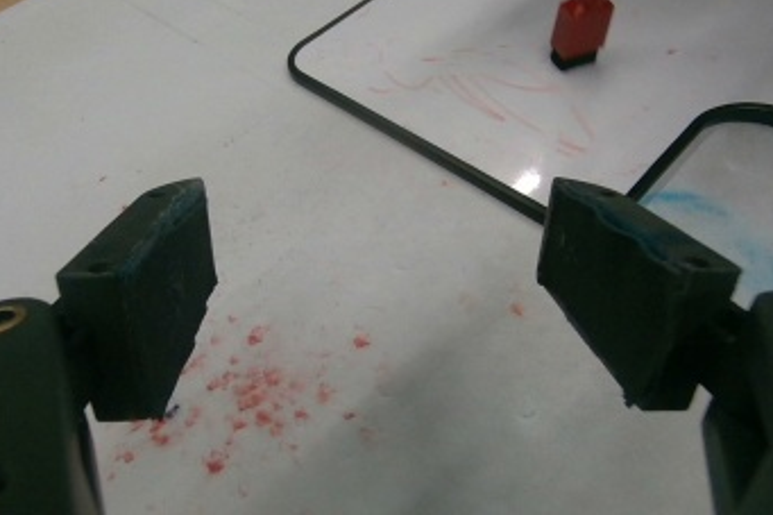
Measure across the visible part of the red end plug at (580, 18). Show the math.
True span ≈ 1.9 cm
Endpoints: (558, 12), (608, 27)
Span in pixels = √((608 - 558)² + (27 - 12)²) = 52 px
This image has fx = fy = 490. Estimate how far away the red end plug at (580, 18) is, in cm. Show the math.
Depth = focal length × true span / span in pixels = 490 × 1.9 / 52 = 17.9 cm
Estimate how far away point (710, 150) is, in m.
0.16
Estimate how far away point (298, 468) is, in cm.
12.5
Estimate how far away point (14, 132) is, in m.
0.23
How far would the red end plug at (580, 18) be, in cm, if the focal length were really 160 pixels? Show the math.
Depth = focal length × true span / span in pixels = 160 × 1.9 / 52 = 5.8 cm
